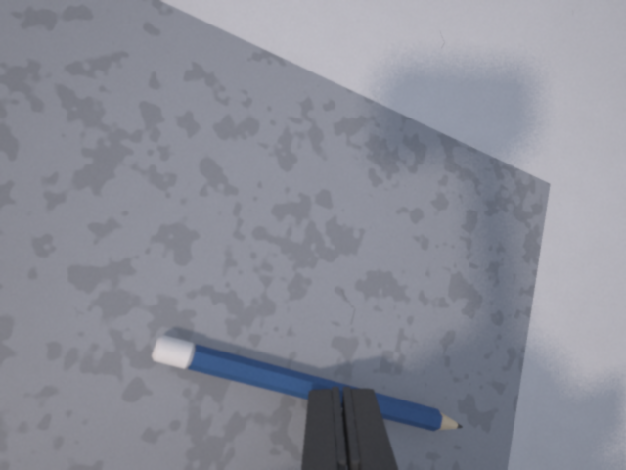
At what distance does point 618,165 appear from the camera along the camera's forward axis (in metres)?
0.202

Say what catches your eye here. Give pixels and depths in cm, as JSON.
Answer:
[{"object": "pencil", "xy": [286, 380], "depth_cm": 12.9}]

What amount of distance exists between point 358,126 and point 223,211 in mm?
57

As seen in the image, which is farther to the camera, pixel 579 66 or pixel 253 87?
pixel 579 66

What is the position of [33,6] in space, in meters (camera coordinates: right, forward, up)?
(-0.079, 0.126, 0.064)

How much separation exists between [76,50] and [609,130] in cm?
21.6

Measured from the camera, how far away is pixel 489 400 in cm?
15.9

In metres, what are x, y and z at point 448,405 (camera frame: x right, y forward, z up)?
(0.046, 0.153, -0.058)

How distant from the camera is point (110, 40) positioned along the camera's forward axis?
5.18 inches

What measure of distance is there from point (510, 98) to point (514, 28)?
3.3 centimetres

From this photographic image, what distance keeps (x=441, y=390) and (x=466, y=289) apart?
0.120ft

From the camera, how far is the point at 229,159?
0.139 m

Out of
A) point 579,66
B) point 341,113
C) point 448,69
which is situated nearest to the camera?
point 341,113

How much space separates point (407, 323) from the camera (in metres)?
0.152

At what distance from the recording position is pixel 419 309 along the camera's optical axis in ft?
0.506

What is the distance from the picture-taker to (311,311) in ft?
0.463

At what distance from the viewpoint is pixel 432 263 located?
0.521ft

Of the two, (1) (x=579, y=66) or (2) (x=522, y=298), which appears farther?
(1) (x=579, y=66)
